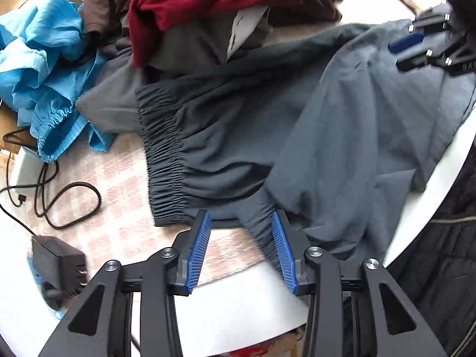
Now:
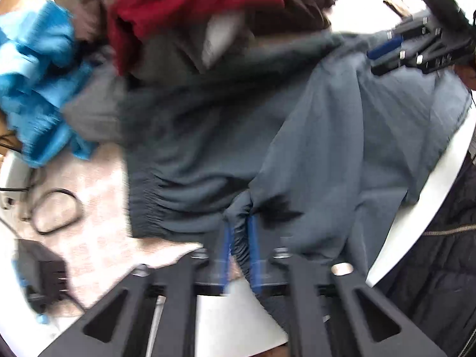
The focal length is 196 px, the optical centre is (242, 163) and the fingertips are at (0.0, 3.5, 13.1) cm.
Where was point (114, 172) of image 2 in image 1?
[136, 163]
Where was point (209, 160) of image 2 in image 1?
[233, 147]
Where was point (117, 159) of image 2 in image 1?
[138, 149]
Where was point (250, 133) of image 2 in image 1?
[271, 122]
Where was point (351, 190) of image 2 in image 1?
[367, 179]
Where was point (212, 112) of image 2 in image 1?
[233, 101]
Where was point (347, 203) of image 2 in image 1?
[363, 192]
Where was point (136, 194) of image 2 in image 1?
[158, 184]
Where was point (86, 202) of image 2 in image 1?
[106, 193]
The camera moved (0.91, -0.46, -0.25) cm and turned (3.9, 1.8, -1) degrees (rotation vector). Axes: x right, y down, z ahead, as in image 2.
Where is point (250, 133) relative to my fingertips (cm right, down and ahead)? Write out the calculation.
In image 1: (271, 122)
Lens distortion: too large to triangulate
Estimated depth ≈ 16.7 cm
Right of the camera = (x - centre x) · depth / focal length = (250 - 242) · 16.7 / 196 = 0.7 cm
Down from the camera = (y - centre y) · depth / focal length = (133 - 163) · 16.7 / 196 = -2.6 cm
From the fingertips = (right, down, depth) - fingertips = (0.7, -2.6, 16.7) - (0.0, 3.5, 13.1) = (0.7, -6.1, 3.6) cm
Between the fingers? no
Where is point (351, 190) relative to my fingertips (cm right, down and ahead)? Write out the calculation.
In image 1: (367, 179)
Lens distortion: too large to triangulate
Estimated depth ≈ 14.5 cm
Right of the camera ≈ 9.2 cm
Down from the camera ≈ 2.2 cm
From the fingertips = (right, down, depth) - fingertips = (9.2, 2.2, 14.5) - (0.0, 3.5, 13.1) = (9.2, -1.3, 1.4) cm
Between the fingers? no
